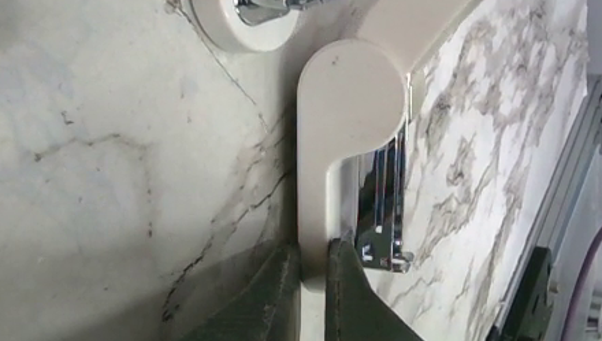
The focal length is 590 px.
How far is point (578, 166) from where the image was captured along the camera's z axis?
0.488 m

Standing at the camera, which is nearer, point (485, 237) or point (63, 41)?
point (63, 41)

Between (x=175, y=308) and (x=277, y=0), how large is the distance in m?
0.065

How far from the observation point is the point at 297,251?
14.0cm

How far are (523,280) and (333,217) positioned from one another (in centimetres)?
28.4

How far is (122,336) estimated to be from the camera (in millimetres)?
113

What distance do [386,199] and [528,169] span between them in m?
0.227

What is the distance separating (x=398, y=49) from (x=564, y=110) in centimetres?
34.9

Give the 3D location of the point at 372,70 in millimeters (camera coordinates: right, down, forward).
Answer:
(15, -21, 126)

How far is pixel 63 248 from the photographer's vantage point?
0.331ft

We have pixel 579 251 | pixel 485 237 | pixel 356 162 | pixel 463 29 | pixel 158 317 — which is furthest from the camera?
pixel 579 251

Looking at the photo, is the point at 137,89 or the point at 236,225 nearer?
the point at 137,89

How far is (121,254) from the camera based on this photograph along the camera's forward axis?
0.111 meters

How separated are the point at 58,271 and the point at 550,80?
35.6 centimetres

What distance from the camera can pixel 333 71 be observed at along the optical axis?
128 millimetres

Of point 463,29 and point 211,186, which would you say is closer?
point 211,186

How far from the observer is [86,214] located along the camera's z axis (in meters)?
0.104

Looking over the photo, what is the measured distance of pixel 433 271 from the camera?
243 millimetres

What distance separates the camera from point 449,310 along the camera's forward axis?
26.7 cm

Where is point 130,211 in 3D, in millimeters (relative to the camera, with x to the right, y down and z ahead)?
(-31, 8, 111)

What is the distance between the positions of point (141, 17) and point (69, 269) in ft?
0.150

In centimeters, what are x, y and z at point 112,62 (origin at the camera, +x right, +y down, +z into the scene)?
(-3.2, -1.9, 10.4)

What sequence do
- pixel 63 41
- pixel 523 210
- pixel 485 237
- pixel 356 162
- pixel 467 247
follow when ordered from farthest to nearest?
pixel 523 210
pixel 485 237
pixel 467 247
pixel 356 162
pixel 63 41
